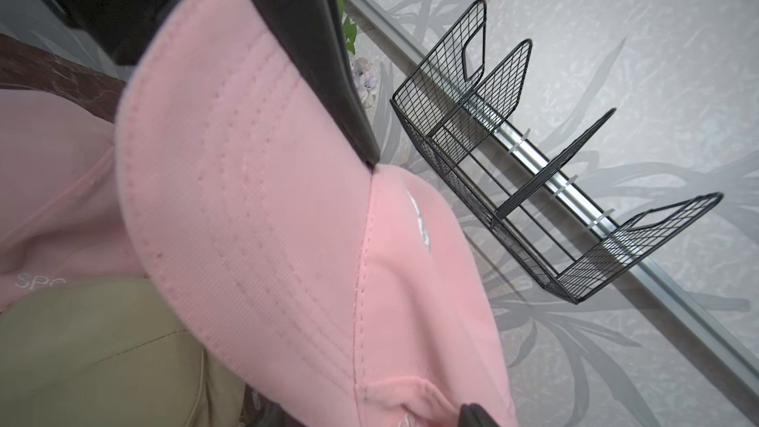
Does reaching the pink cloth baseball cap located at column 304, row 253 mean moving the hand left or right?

left

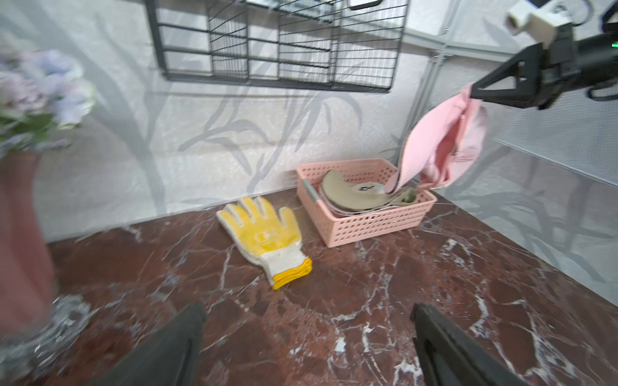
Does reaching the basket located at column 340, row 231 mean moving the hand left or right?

right

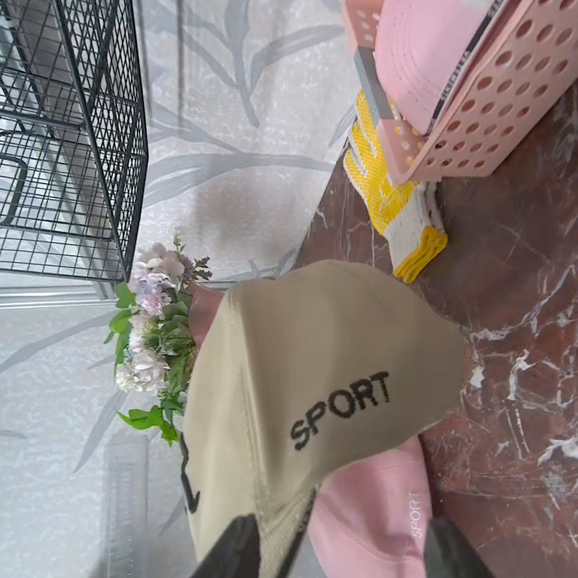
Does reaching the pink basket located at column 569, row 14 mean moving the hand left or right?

right

